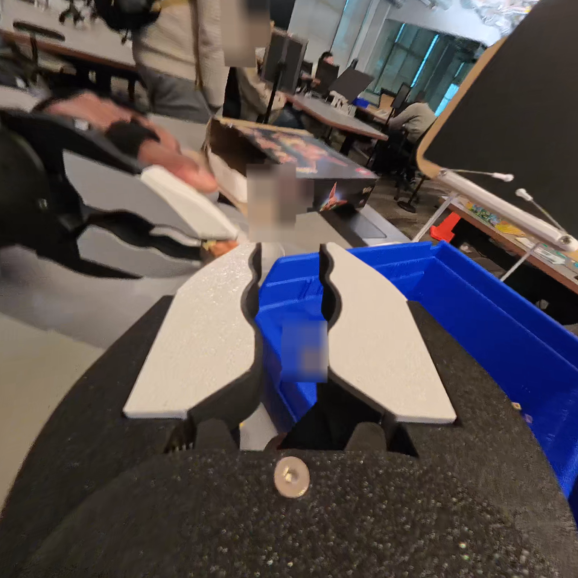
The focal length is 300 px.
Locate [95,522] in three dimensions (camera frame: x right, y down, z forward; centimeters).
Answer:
(-2.8, 3.4, 4.7)

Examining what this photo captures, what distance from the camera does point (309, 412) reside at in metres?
0.198

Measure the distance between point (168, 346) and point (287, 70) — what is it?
7.213 feet

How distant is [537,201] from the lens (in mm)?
414

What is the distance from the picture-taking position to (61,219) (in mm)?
170

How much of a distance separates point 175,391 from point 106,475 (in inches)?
0.70

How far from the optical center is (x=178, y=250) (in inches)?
6.86

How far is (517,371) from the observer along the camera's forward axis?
0.361 metres

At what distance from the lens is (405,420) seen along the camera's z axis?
65mm

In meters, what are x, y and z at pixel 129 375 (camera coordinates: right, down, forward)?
(-0.037, 0.019, 0.072)

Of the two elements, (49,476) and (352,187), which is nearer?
(49,476)

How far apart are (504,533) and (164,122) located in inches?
33.47

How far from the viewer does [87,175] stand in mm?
151

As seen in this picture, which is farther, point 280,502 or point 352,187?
point 352,187

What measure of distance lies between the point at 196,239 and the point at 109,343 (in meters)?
0.152

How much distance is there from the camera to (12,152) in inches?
5.75

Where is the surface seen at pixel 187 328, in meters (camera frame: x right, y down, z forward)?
(-0.028, 0.010, 0.084)

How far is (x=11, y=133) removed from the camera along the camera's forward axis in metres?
0.142

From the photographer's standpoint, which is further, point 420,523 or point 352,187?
point 352,187

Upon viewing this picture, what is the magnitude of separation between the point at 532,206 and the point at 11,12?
2.430m

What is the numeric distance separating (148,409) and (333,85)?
3.387 metres
